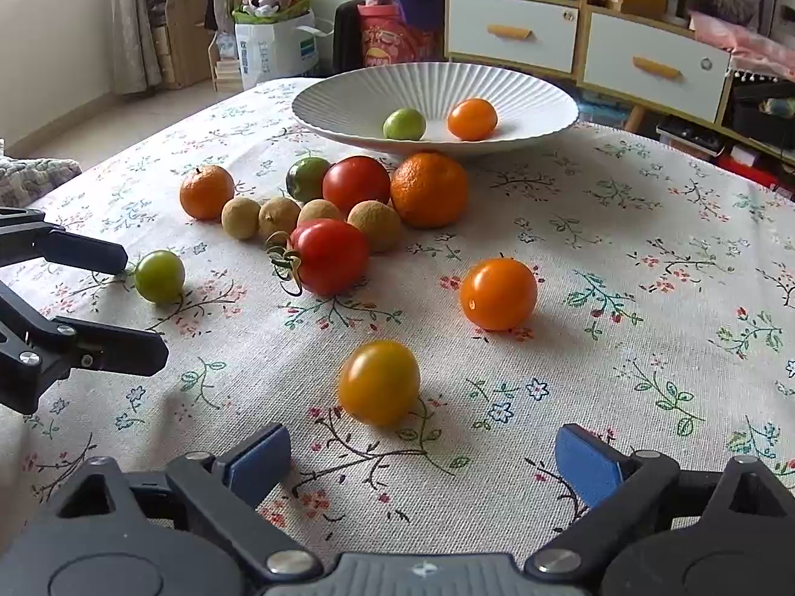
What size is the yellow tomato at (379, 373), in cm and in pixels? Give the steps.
Physical size ≈ 3.0 cm
Edge pixels: (373, 426), (384, 340)
Size in the image = sqrt((384 - 373)^2 + (426 - 340)^2) = 87 px
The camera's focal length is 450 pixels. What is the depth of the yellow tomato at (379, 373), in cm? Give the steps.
Distance = focal length * physical size / size in the image = 450 * 3.0 / 87 = 15.5 cm
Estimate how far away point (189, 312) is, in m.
0.20
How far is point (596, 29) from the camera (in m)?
0.86
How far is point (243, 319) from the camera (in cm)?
19.5
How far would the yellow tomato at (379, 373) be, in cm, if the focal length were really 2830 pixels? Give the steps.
Distance = focal length * physical size / size in the image = 2830 * 3.0 / 87 = 97.6 cm
